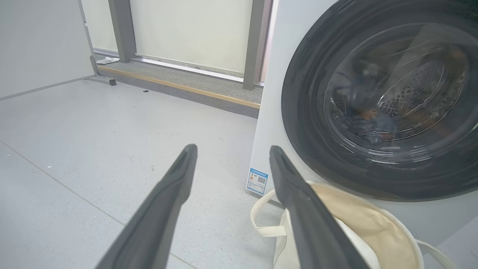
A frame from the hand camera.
**Question:** Does the blue label sticker seen at (257, 181) surpass 2.6 centimetres in width?
**Answer:** yes

**Question:** what depth is the blue label sticker seen at (257, 181) at
No need to be exact.
**Answer:** Looks like 61 centimetres.

**Question:** In this picture, how far from the camera is the clothes seen at (368, 125)? No need to be exact.
**Answer:** Looks like 47 centimetres.

**Question:** What's the distance from my viewpoint to the washing machine seen at (274, 93)? No need to be exact.
**Answer:** Estimated at 45 centimetres.

